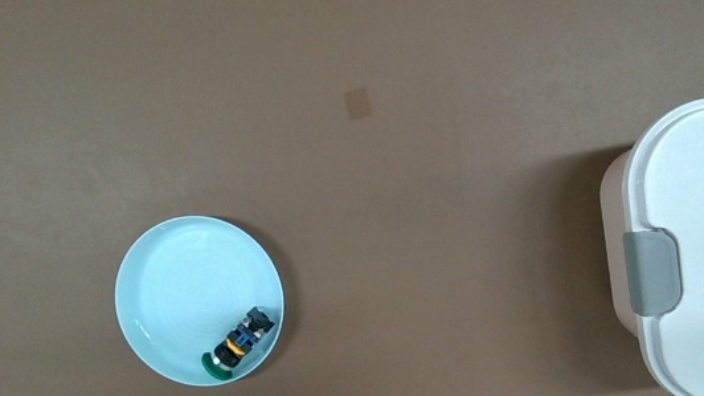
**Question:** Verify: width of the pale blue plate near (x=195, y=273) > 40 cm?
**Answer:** no

